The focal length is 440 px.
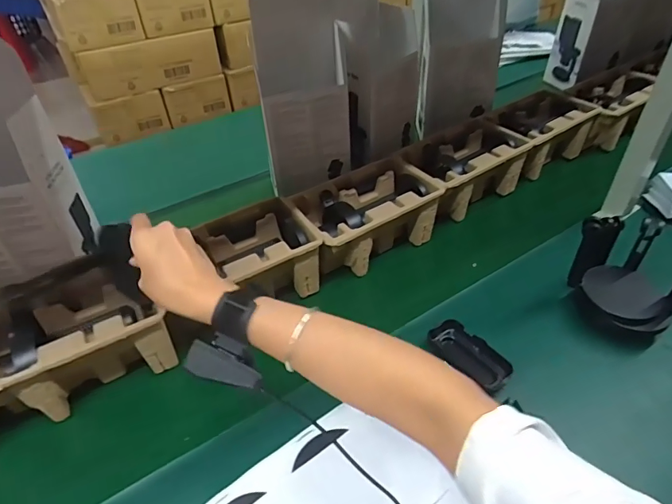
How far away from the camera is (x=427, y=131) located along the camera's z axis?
3.284 feet

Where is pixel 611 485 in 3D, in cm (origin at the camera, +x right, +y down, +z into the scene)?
(15.3, 13.0, 24.5)

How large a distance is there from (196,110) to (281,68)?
1.01 metres

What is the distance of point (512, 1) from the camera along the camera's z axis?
1.57 meters

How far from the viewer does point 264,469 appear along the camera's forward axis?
44.7cm

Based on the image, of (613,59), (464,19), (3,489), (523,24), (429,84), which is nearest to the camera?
(3,489)

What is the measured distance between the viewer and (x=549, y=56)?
1.27 meters

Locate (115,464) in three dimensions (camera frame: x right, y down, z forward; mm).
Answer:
(-304, 294, 610)

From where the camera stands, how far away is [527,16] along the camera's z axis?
62.91 inches

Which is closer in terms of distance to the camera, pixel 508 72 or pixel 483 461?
pixel 483 461

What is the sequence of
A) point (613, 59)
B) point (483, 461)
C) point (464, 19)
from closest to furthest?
point (483, 461), point (464, 19), point (613, 59)

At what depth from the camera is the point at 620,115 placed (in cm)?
90.6

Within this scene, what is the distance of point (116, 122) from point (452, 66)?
53.28 inches

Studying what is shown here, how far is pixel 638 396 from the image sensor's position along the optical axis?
0.53 metres

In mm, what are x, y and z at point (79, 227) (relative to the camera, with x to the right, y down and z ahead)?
(-376, -35, 647)

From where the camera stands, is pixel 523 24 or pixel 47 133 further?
pixel 523 24

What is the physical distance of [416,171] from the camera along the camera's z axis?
0.75 m

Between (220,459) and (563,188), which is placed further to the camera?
(563,188)

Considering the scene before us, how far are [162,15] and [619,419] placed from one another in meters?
1.80

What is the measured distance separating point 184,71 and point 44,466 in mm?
1548

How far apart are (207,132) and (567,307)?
0.81 m

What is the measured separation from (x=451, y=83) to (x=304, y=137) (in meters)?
0.36

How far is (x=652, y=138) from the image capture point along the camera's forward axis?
0.68m
